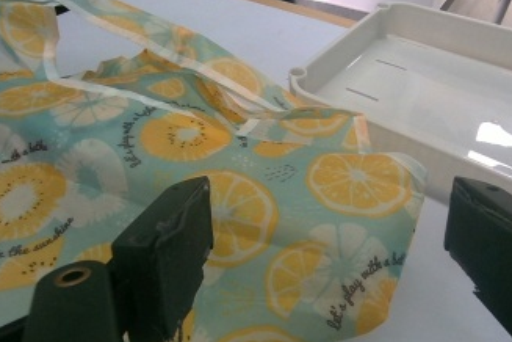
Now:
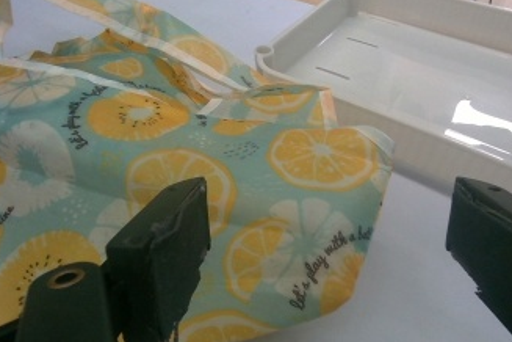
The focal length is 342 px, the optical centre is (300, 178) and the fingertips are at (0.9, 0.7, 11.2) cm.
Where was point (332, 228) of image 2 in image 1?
[368, 253]
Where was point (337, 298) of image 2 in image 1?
[372, 321]
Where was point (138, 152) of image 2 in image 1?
[187, 172]
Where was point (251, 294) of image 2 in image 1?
[290, 312]
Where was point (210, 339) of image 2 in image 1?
out of view
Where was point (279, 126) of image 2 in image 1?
[315, 149]
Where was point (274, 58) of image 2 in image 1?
[307, 80]
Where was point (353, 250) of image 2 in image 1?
[387, 274]
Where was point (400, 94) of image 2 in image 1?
[427, 117]
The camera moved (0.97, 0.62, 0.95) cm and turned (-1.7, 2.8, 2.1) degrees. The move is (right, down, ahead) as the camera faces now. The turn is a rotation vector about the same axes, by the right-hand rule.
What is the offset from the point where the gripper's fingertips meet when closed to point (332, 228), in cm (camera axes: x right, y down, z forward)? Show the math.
Match in image 1: (368, 253)
Lens distortion: small
Without the rotation = (368, 253) rotated by (1.7, -2.8, -2.1) degrees = (353, 240)
Shift in x = 353 − 332 = 21 px
Pixels from centre = 353 − 300 = 53 px
Depth = (focal length × move right − pixels from centre × move ahead) ÷ shift = (342 × 0.97 − 53 × 0.95) ÷ 21 = (331.74 − 50.35) ÷ 21 = 281.39 ÷ 21 = 13.4 cm
Right of the camera = (x − centre x) × depth ÷ focal length = (332 − 300) × 13.4 ÷ 342 = 1.3 cm
Down from the camera = (y − centre y) × depth ÷ focal length = (228 − 178) × 13.4 ÷ 342 = 2.0 cm
Offset = (right, down, depth) − fingertips = (1.3, 2.0, 13.4) − (0.9, 0.7, 11.2) = (0.4, 1.3, 2.2) cm
Between the fingers? no
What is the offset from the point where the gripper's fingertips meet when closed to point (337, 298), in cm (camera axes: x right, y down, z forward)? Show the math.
Match in image 1: (372, 321)
Lens distortion: small
Without the rotation = (372, 321) rotated by (1.7, -2.8, -2.1) degrees = (359, 306)
Shift in x = 359 − 337 = 22 px
Pixels from centre = 359 − 300 = 59 px
Depth = (focal length × move right − pixels from centre × move ahead) ÷ shift = (342 × 0.97 − 59 × 0.95) ÷ 22 = (331.74 − 56.05) ÷ 22 = 275.69 ÷ 22 = 12.5 cm
Right of the camera = (x − centre x) × depth ÷ focal length = (337 − 300) × 12.5 ÷ 342 = 1.4 cm
Down from the camera = (y − centre y) × depth ÷ focal length = (298 − 178) × 12.5 ÷ 342 = 4.4 cm
Offset = (right, down, depth) − fingertips = (1.4, 4.4, 12.5) − (0.9, 0.7, 11.2) = (0.5, 3.7, 1.3) cm
Between the fingers? no
